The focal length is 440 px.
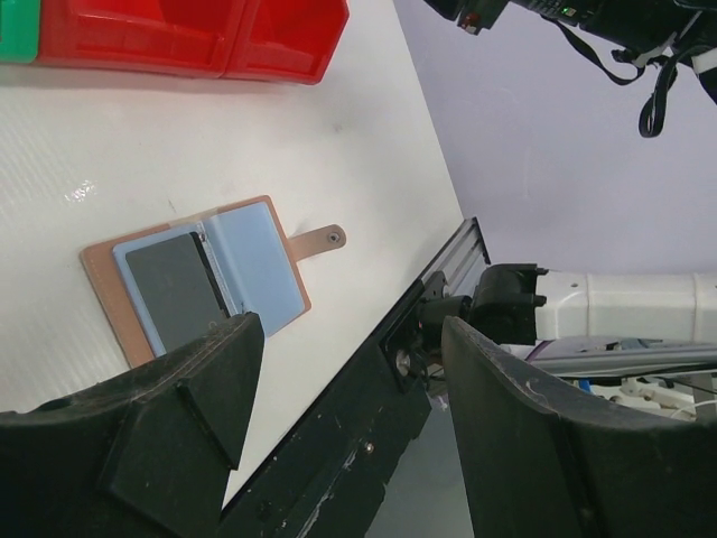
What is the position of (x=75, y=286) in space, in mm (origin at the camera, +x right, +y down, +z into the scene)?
(-155, 7, 234)

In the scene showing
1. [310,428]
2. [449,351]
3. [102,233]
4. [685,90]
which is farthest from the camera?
[685,90]

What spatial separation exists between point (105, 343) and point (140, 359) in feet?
0.069

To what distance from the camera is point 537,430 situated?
0.064 meters

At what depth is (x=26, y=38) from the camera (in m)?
0.201

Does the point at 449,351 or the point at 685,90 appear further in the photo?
the point at 685,90

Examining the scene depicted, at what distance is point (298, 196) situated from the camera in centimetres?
40.0

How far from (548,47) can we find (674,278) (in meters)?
0.383

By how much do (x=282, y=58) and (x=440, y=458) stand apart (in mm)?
471

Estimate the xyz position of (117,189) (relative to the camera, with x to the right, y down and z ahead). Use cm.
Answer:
(-14.8, -5.0, 26.2)

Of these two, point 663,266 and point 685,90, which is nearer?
point 685,90

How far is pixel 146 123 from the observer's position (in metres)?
0.285

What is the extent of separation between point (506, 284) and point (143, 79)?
375 millimetres

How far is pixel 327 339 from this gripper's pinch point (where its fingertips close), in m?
0.258

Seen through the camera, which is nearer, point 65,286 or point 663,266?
point 65,286

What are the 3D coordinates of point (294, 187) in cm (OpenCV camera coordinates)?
(-6.3, -7.8, 39.8)

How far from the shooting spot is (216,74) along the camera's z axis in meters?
0.306

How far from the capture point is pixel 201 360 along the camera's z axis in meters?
0.099

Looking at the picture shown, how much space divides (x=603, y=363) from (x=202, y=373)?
2.557 feet

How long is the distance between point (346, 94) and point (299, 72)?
0.131 m

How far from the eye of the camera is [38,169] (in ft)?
0.750

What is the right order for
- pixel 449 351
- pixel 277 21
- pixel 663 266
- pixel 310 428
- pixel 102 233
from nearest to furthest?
pixel 449 351, pixel 102 233, pixel 310 428, pixel 277 21, pixel 663 266

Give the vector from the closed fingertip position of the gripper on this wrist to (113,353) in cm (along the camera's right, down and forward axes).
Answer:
(-13.6, 2.9, 9.6)

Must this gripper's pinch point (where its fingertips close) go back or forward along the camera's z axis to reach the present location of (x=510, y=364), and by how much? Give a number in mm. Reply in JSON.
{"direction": "back", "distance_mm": 52}

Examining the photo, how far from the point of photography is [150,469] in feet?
0.242

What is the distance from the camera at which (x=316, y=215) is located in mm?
418

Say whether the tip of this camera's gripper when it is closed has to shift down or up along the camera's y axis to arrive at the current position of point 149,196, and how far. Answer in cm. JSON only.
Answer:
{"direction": "up", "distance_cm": 6.5}
